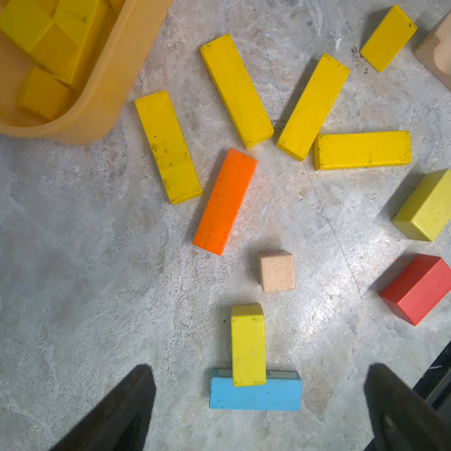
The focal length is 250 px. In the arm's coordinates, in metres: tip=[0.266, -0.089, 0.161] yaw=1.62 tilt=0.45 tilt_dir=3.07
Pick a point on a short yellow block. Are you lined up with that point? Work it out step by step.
Short yellow block: pixel (247, 315)
Going straight down, the gripper lands at: (251, 280)
Error right in the image ≈ -0.003 m
Error up in the image ≈ -0.022 m
Image right, in the arm's axes = (cos(yaw), sin(yaw)) = (cos(1.62), sin(1.62)) = (-0.049, 0.999)
Image up, in the arm's axes = (-sin(yaw), cos(yaw)) = (-0.999, -0.049)
Move = error right * image right + error up * image up = -0.003 * (-0.049, 0.999) + (-0.022) * (-0.999, -0.049) = (0.022, -0.002) m
Target = tip + move = (0.266, -0.089) + (0.022, -0.002) = (0.288, -0.091) m
Length of the move = sqrt(0.022^2 + (-0.002)^2) = 0.022 m
Lined up (within 0.02 m)? 0.022 >= 0.02, so no
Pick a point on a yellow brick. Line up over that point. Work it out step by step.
Yellow brick: pixel (330, 74)
Going straight down, the gripper lands at: (251, 280)
Error right in the image ≈ 0.074 m
Error up in the image ≈ 0.181 m
Image right, in the arm's axes = (cos(yaw), sin(yaw)) = (cos(1.62), sin(1.62)) = (-0.049, 0.999)
Image up, in the arm's axes = (-sin(yaw), cos(yaw)) = (-0.999, -0.049)
Move = error right * image right + error up * image up = 0.074 * (-0.049, 0.999) + 0.181 * (-0.999, -0.049) = (-0.184, 0.065) m
Target = tip + move = (0.266, -0.089) + (-0.184, 0.065) = (0.082, -0.024) m
Length of the move = sqrt((-0.184)^2 + 0.065^2) = 0.195 m
Already lined up (within 0.02 m)? 0.195 >= 0.02, so no
